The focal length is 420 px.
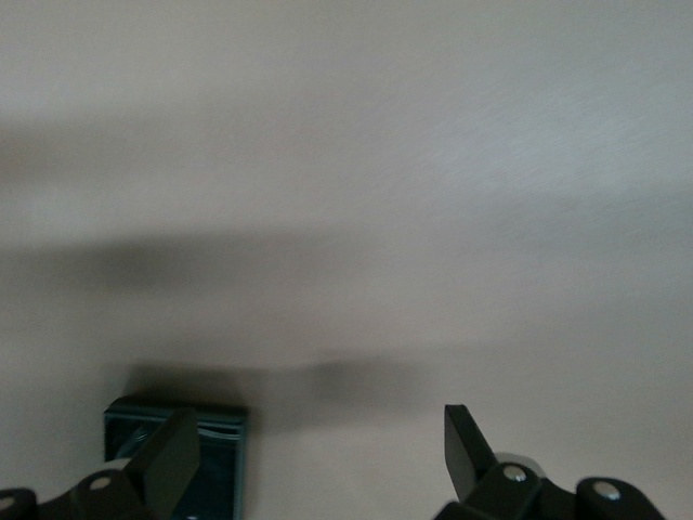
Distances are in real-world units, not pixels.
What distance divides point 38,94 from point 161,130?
0.065 metres

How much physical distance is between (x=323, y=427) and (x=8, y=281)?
18.7 cm

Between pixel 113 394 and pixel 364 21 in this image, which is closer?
pixel 364 21

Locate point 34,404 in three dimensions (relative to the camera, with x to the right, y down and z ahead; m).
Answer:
(-0.174, 0.079, 0.229)

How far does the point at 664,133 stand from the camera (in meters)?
0.205

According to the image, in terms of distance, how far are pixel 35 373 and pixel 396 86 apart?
0.808 feet

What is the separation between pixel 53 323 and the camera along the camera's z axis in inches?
8.84

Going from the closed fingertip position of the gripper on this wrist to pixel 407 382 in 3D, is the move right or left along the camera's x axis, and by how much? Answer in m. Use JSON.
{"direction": "right", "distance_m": 0.042}

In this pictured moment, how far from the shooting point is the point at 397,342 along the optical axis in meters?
0.221

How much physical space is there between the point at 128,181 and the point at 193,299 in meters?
0.069

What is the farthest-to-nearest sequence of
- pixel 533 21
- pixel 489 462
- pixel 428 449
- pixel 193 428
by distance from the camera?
pixel 428 449
pixel 533 21
pixel 193 428
pixel 489 462

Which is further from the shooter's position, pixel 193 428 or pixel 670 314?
pixel 670 314

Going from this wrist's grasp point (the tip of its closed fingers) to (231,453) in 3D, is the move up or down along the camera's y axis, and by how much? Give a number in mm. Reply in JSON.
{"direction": "down", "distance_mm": 38}

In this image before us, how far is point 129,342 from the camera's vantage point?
8.85 inches

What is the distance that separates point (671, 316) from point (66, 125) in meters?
0.327

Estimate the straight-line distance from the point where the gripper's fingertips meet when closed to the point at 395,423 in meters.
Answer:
0.077

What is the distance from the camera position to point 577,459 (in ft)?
0.739

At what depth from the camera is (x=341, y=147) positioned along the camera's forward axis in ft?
0.690

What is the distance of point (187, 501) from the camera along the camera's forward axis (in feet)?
0.715

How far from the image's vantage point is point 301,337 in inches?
8.74

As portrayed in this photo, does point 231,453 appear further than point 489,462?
Yes

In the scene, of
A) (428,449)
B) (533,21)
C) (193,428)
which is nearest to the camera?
(193,428)

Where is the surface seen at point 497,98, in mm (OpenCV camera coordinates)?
(73, -81, 205)

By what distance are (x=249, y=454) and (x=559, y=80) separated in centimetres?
25.3

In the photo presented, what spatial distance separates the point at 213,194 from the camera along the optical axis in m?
0.215

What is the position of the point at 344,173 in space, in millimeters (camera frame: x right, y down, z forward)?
(-2, -44, 212)

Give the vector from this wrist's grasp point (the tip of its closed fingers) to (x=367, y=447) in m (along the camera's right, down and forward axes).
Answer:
(0.021, 0.042, 0.064)
